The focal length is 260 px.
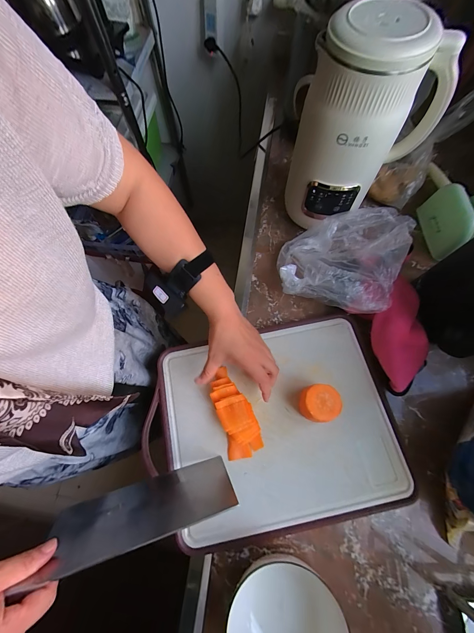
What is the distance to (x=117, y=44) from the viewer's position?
747mm

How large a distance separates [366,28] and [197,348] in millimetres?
476

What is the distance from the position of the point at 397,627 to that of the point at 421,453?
0.725ft

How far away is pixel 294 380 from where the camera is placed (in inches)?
17.07

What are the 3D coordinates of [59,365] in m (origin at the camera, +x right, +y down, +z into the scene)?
(-0.191, 0.053, 0.267)

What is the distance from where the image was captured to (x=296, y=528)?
35.9cm

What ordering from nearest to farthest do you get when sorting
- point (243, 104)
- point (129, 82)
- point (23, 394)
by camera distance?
point (23, 394), point (129, 82), point (243, 104)

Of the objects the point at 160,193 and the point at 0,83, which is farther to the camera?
the point at 160,193

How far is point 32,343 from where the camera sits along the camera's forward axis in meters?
0.218

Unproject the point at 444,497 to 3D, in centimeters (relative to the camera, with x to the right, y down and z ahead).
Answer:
(30.7, 27.1, 38.5)

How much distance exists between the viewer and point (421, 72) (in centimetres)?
32.5

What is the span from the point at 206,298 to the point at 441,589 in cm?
51.0

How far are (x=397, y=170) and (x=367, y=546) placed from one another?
27.48 inches

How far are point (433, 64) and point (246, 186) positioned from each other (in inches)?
35.52

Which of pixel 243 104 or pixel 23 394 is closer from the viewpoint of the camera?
pixel 23 394

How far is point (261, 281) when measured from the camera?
52.6 centimetres

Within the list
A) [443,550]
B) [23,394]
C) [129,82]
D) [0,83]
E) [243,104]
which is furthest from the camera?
[243,104]

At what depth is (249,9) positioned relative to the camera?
0.828 meters

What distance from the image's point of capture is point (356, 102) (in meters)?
0.345

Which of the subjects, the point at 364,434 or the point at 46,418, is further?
the point at 364,434

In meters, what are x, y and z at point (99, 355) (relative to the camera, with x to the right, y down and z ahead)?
(-0.176, 0.050, 0.320)

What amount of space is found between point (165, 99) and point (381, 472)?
1.333m

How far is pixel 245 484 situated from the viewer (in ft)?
1.238
